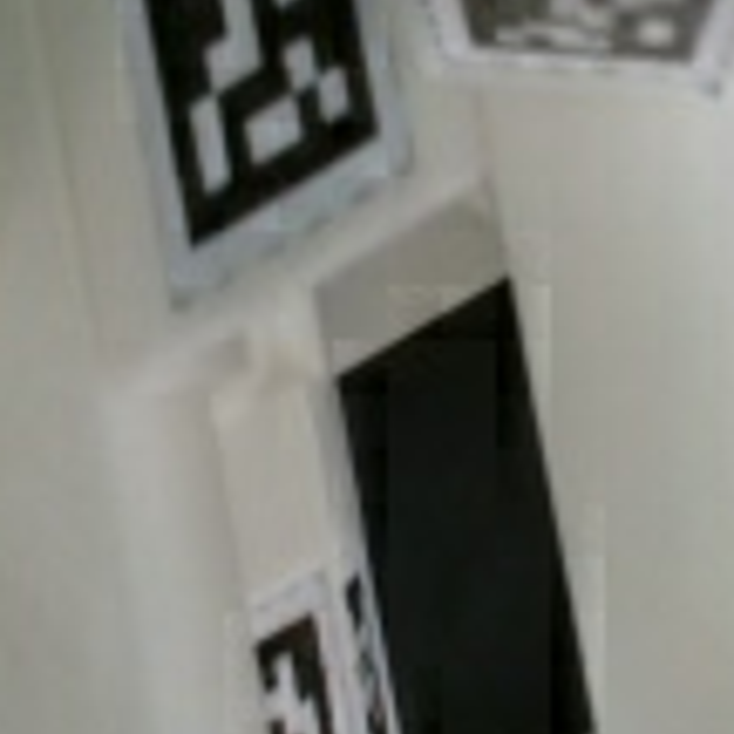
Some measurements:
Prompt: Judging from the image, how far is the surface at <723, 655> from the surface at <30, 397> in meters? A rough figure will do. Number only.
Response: 0.07

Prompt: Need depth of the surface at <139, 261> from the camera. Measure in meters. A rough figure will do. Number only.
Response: 0.11

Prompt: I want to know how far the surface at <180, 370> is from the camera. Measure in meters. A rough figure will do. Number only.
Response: 0.11

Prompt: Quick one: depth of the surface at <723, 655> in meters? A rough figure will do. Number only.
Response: 0.10

